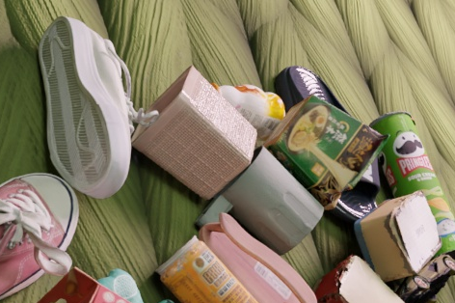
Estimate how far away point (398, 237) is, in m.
1.087
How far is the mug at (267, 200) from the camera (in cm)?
100.9
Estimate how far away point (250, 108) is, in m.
1.067
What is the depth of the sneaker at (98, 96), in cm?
91.4
